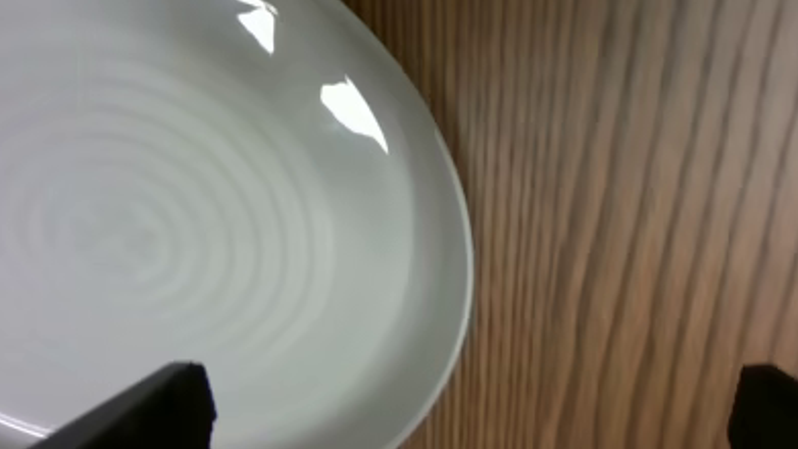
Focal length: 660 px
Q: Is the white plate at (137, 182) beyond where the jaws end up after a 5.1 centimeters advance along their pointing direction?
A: yep
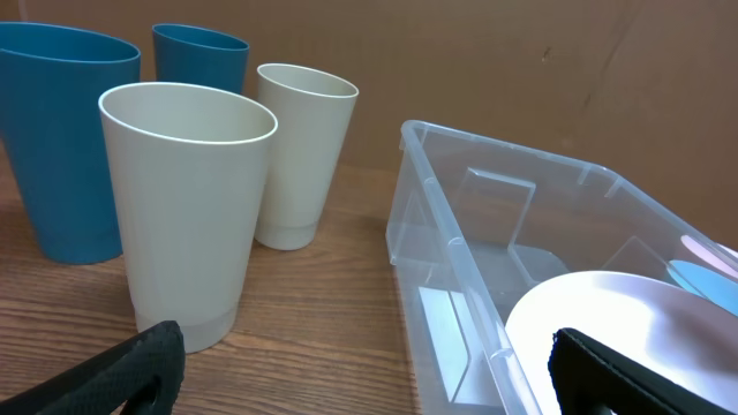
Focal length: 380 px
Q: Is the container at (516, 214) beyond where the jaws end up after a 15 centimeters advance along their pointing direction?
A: yep
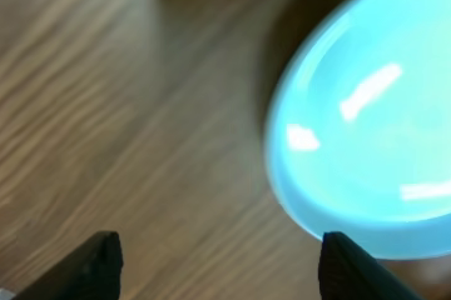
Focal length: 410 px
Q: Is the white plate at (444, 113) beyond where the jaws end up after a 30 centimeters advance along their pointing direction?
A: nope
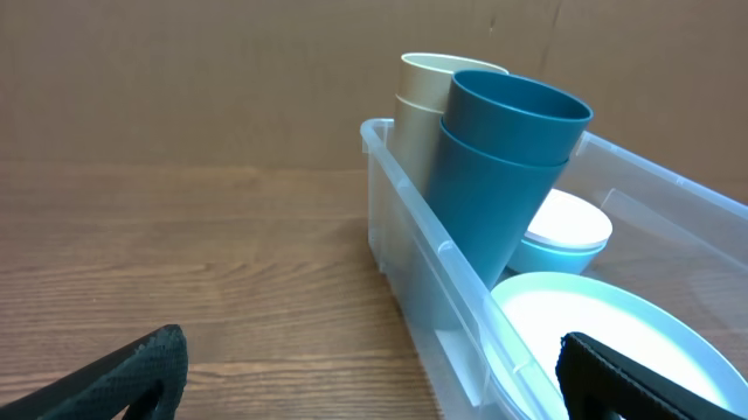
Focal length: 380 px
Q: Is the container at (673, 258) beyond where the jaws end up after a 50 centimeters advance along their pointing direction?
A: nope
